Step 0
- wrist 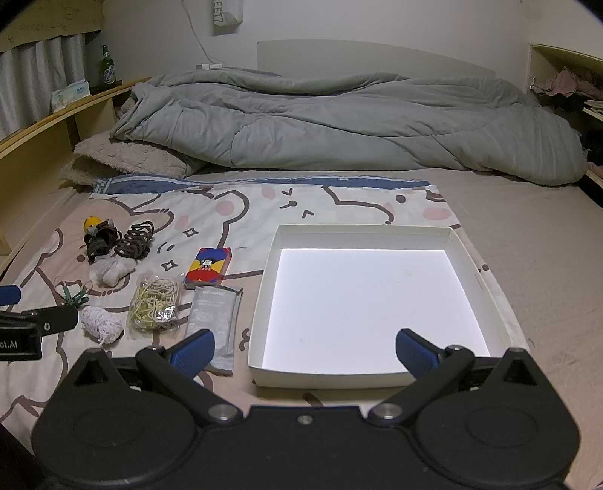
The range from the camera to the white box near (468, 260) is forty centimetres.
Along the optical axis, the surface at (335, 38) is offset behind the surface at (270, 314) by fifty-five centimetres.
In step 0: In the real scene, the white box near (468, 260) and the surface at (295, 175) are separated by fifty-two centimetres, point to point.
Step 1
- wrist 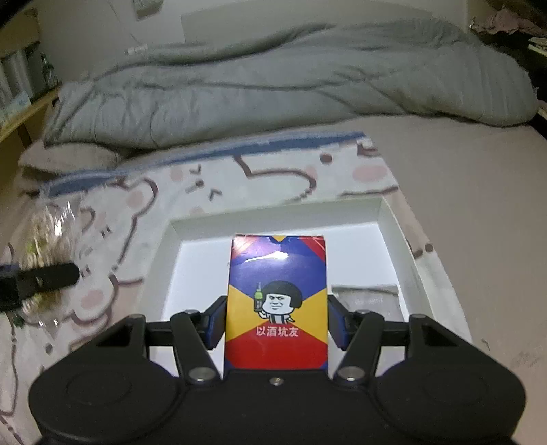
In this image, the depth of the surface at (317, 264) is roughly fourteen centimetres.
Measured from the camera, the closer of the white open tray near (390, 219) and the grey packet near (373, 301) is the grey packet.
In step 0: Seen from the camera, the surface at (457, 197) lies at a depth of sixty-six centimetres.
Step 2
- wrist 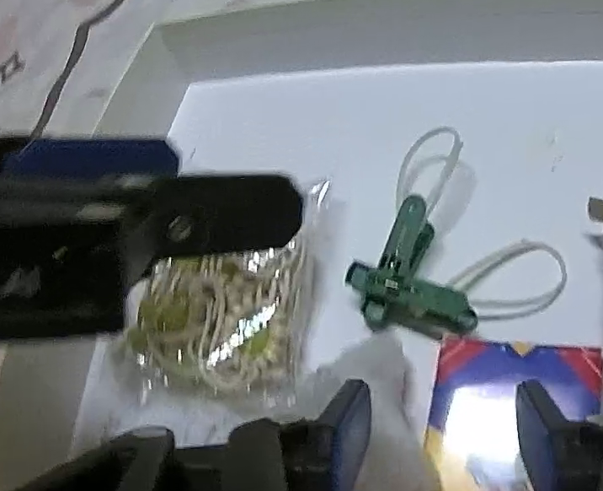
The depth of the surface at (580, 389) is twenty centimetres.
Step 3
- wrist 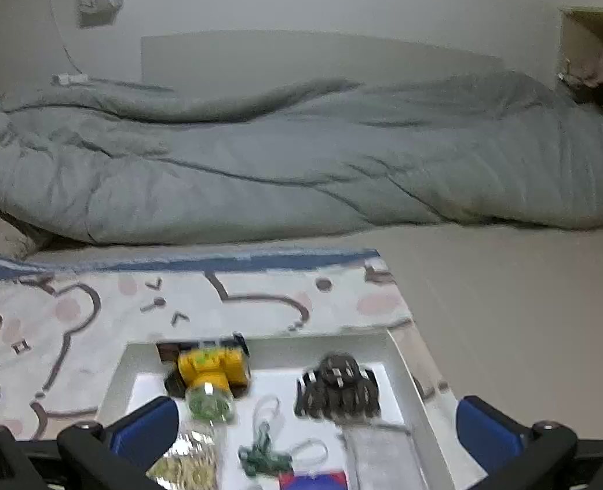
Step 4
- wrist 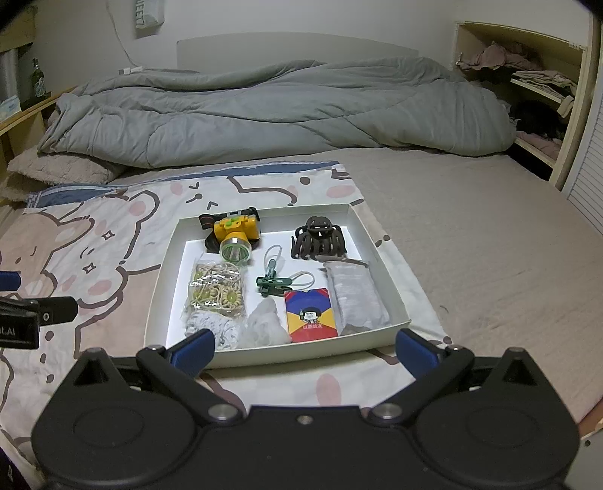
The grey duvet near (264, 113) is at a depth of seventy-six centimetres.
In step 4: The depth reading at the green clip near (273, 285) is thirty-nine centimetres.
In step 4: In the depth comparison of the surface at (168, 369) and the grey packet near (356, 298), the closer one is the surface at (168, 369).
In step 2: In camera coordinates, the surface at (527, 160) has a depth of twenty-seven centimetres.
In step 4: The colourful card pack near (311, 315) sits thirty-five centimetres from the camera.
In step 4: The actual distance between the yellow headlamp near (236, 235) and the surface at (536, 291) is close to fifty-seven centimetres.
